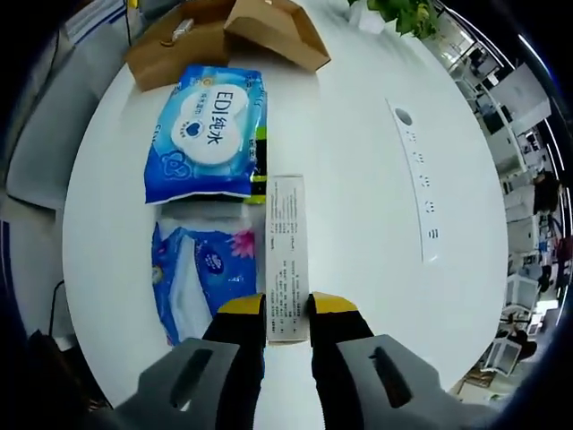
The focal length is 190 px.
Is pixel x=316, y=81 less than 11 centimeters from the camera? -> no
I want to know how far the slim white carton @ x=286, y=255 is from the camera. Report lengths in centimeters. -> 11.8 centimeters
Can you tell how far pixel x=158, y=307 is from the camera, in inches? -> 4.0 inches
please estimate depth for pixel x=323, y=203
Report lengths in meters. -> 0.205 meters
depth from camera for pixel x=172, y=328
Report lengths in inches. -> 4.0 inches
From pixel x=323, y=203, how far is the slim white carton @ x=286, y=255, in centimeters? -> 10.3 centimeters
